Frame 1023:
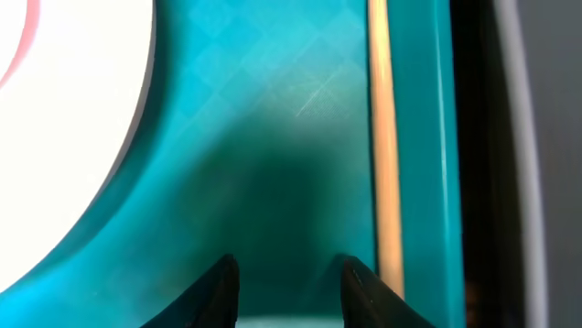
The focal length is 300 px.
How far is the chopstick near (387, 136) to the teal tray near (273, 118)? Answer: 39 millimeters
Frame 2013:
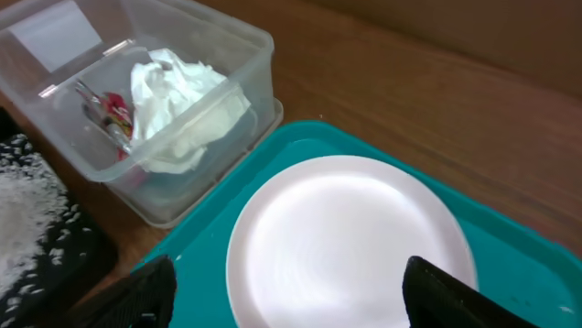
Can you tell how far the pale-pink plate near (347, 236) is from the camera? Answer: 257 millimeters
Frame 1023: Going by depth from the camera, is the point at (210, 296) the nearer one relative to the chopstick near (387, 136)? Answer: yep
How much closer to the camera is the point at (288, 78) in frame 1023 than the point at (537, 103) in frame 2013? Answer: 228 millimeters
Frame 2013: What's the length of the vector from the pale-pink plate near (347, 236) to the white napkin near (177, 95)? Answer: 228 millimeters
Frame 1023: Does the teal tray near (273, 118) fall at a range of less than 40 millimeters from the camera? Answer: nope
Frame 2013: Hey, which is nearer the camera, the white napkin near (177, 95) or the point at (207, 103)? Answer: the point at (207, 103)
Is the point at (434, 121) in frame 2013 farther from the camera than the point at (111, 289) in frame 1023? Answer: yep
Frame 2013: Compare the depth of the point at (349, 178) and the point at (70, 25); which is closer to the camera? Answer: the point at (349, 178)
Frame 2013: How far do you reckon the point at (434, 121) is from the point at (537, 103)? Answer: 118 millimeters
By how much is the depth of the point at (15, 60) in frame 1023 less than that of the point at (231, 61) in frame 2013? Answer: 240 millimeters
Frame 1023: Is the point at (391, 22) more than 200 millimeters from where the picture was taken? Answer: nope
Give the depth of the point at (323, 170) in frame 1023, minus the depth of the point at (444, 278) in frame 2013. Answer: 27 millimeters
